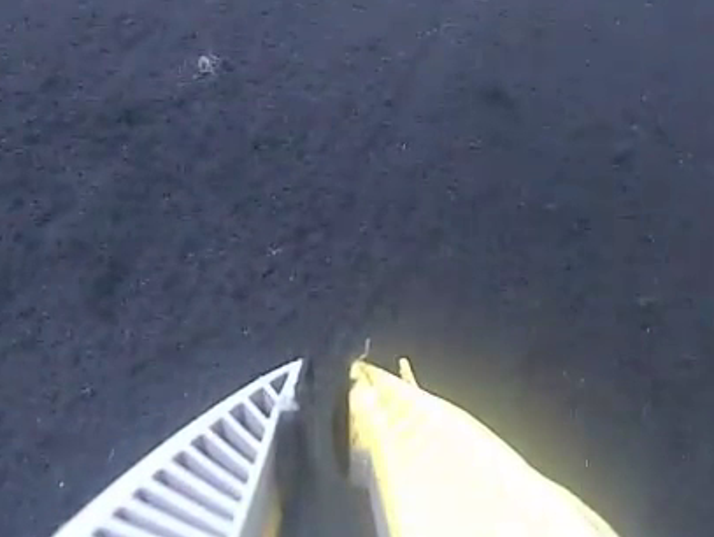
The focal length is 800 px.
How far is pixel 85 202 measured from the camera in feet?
0.861

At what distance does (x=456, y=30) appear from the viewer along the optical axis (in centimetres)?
31.3

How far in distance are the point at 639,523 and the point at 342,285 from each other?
0.106 meters

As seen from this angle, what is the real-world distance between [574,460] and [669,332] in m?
0.054

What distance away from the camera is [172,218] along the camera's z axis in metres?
0.260

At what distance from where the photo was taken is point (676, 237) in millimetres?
258

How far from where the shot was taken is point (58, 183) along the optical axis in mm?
267

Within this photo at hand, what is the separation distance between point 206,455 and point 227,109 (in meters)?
0.199

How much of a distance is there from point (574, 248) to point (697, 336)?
46 millimetres

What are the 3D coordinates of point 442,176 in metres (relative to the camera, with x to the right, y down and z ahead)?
(0.030, -0.032, 0.272)

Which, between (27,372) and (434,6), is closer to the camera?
(27,372)

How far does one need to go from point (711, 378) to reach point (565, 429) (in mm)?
49

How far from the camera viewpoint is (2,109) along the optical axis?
11.17 inches

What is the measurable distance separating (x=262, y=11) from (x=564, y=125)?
0.128 m

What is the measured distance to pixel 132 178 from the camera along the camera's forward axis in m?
0.269

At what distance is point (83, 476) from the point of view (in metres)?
0.212

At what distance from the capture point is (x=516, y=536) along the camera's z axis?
0.291ft

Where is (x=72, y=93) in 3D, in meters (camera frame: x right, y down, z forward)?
(-0.102, -0.063, 0.289)

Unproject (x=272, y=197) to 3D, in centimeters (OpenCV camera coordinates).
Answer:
(-2.8, -2.4, 26.5)
